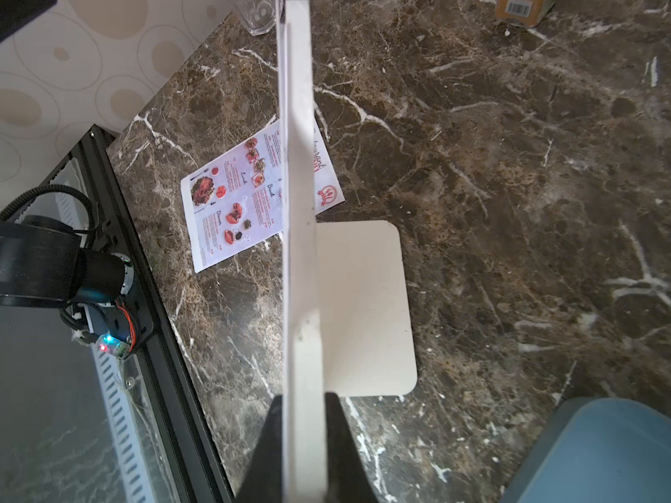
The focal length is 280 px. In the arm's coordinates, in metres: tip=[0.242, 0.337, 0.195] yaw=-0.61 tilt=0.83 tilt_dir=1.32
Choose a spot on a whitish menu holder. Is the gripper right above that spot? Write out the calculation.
Whitish menu holder: pixel (375, 334)
Going straight down, the gripper lands at: (376, 368)
Gap right in the image ~ 0.001 m
Gap up in the image ~ 0.028 m
Image right, in the arm's axes = (cos(yaw), sin(yaw)) = (cos(-0.61), sin(-0.61)) = (0.820, -0.573)
Image up, in the arm's axes = (-sin(yaw), cos(yaw)) = (0.573, 0.820)
Move = gap right * image right + gap up * image up = 0.001 * (0.820, -0.573) + 0.028 * (0.573, 0.820) = (0.017, 0.022) m
Target = tip + move = (0.242, 0.337) + (0.017, 0.022) = (0.259, 0.359) m
Distance to move = sqrt(0.017**2 + 0.022**2) = 0.028 m
Lined up (within 0.02 m)? 0.028 >= 0.02, so no
